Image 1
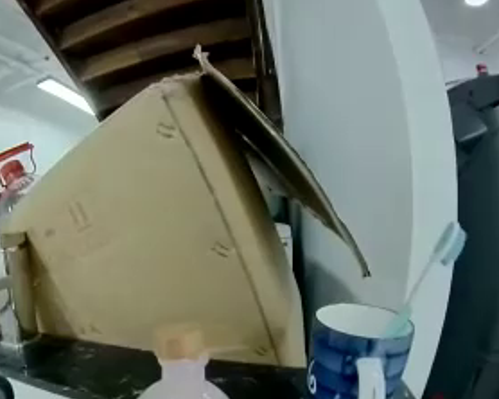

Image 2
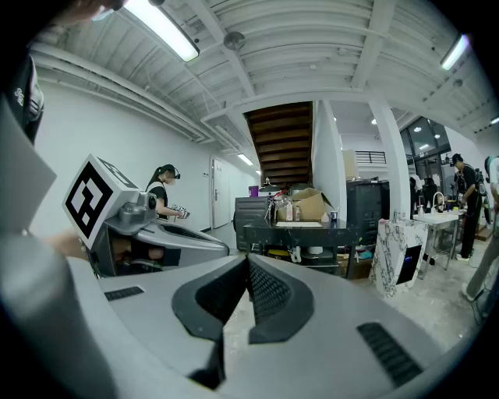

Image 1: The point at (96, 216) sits 27.0 centimeters from the camera.
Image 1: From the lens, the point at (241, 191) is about 28.0 centimeters away.
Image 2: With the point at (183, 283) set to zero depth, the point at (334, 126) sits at 131.2 centimeters.
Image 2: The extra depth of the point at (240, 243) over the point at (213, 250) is 160.4 centimeters.
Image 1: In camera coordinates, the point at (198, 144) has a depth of 25.3 centimeters.
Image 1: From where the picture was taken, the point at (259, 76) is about 194.2 centimeters away.
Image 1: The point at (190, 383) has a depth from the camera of 12.9 centimeters.
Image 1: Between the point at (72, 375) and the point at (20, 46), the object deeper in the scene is the point at (20, 46).
